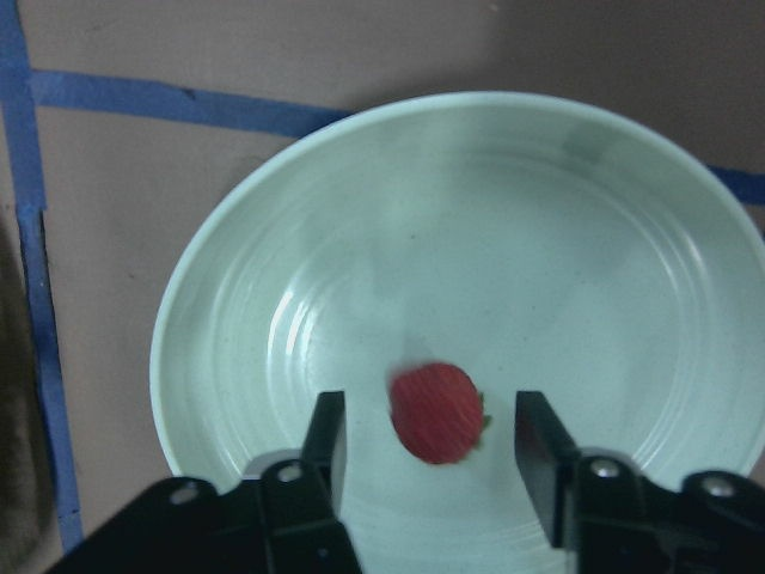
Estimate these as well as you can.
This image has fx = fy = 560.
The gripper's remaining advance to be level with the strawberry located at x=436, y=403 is 3.4 centimeters.
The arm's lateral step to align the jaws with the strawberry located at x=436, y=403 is 0.3 centimeters to the right.
